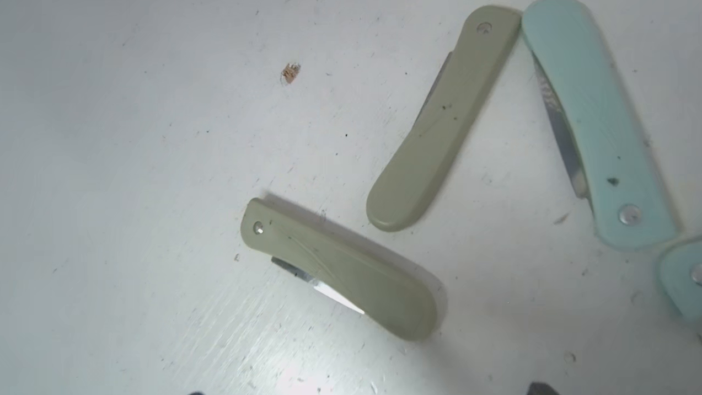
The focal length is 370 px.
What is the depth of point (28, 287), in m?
0.229
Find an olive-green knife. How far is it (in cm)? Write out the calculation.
Location: (355, 277)
Edges: (244, 215), (436, 323)
Size in the image = √((436 - 244)² + (323 - 215)²) = 220 px
Real size ≈ 9.8 cm
Depth = focal length × real size / size in the image = 370 × 9.8 / 220 = 16.5 cm
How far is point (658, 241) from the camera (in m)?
0.122
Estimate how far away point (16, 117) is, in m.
0.273
